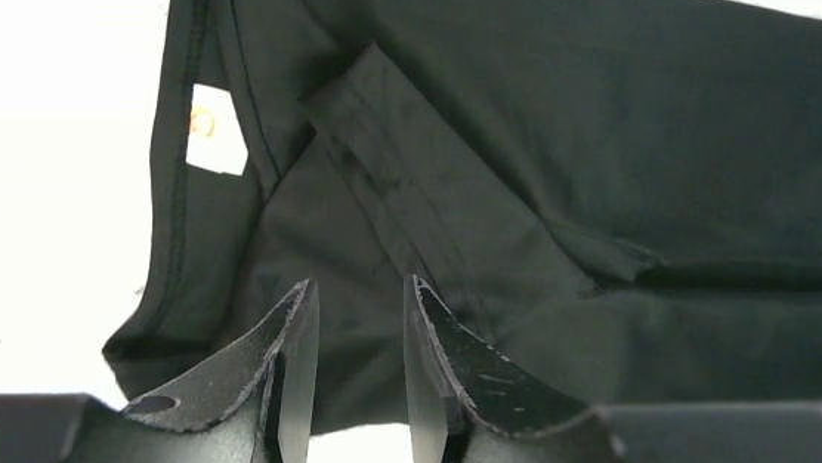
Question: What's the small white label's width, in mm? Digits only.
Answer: 20

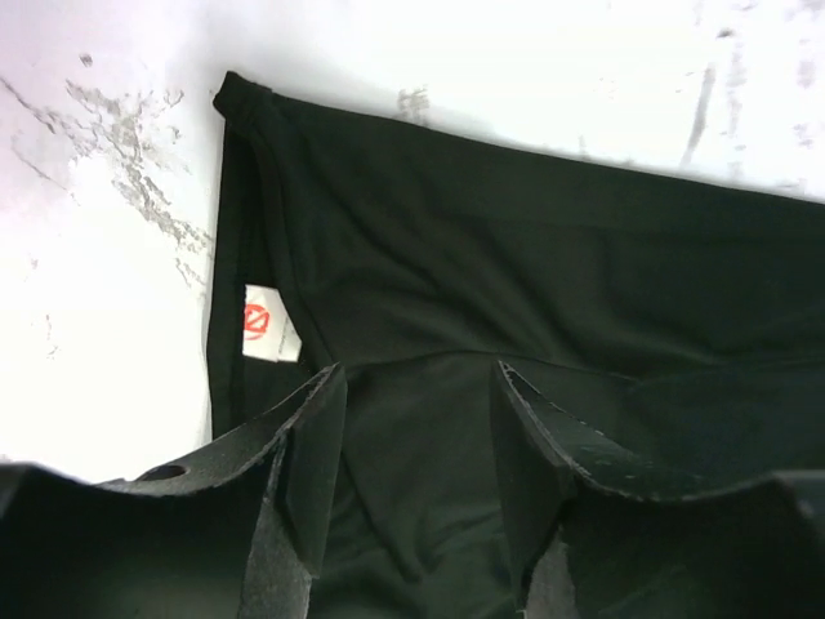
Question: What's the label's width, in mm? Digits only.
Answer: 19

